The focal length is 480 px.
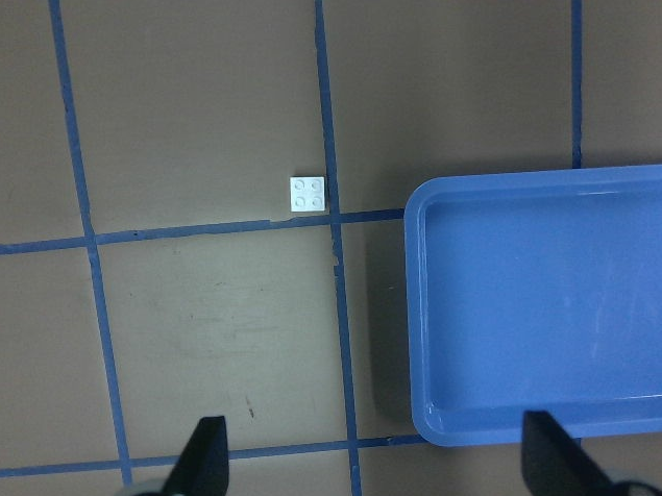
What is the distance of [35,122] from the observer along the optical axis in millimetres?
460

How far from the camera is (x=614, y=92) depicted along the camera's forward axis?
1.521 ft

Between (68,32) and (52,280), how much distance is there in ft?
0.777

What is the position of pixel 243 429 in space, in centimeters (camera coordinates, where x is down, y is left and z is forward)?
(19.1, 9.2, 50.6)

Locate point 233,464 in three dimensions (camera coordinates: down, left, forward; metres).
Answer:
(0.230, 0.104, 0.512)

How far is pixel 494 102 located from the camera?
1.521 ft

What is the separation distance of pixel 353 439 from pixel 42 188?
1.319 ft

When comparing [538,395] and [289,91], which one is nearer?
[289,91]

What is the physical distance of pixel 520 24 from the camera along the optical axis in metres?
0.454

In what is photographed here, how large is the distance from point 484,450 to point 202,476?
1.538 feet

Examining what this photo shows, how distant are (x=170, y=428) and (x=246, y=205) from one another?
0.248 metres

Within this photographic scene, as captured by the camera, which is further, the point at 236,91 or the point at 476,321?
the point at 476,321

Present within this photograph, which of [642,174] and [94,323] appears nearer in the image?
[642,174]

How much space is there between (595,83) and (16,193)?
56.8 cm

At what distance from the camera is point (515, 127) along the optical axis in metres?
0.467

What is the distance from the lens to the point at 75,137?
18.21 inches

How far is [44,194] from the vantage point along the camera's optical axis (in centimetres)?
46.9

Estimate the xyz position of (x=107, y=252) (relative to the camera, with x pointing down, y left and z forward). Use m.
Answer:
(0.005, 0.220, 0.478)

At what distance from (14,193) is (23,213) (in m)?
0.021

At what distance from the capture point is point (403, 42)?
0.455 m

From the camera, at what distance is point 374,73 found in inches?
18.04
